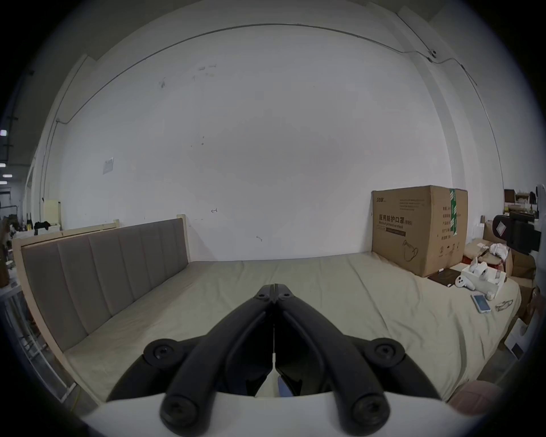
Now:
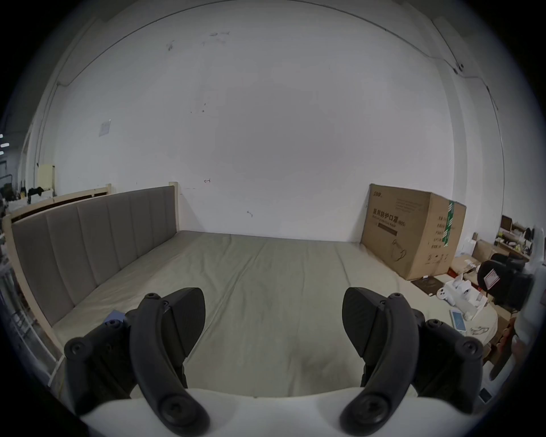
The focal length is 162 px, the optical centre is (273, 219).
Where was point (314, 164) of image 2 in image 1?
[315, 181]
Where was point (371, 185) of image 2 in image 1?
[373, 192]
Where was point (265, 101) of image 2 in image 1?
[259, 127]
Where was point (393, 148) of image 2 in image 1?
[387, 152]
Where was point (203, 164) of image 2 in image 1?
[208, 194]
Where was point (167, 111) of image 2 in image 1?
[168, 146]
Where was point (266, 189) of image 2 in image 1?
[272, 212]
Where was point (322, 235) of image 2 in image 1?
[333, 250]
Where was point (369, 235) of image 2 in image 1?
[379, 241]
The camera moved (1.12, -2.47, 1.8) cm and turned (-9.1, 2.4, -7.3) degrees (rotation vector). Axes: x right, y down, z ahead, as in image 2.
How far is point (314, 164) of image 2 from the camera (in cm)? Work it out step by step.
In image 1: (315, 181)
Lens distortion: small
Corrected for the turn = (315, 181) rotated by (9.1, -2.4, 7.3) degrees = (316, 159)
Disparity in y = 159 - 164 = -5 px, too small to triangulate
Depth by eye ≈ 109.7 cm
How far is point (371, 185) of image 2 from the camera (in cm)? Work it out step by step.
In image 1: (373, 192)
Lens distortion: too large to triangulate
Depth by eye ≈ 113.3 cm
